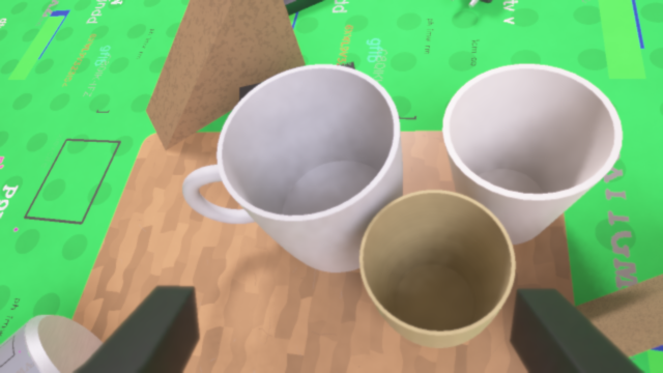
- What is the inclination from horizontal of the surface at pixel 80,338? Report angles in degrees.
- 90 deg
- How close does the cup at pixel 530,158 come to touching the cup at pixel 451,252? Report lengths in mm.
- 8 millimetres
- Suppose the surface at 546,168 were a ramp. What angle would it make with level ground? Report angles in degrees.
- 82 deg
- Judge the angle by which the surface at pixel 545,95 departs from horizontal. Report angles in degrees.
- 82 deg
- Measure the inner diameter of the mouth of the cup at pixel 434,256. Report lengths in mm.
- 66 millimetres
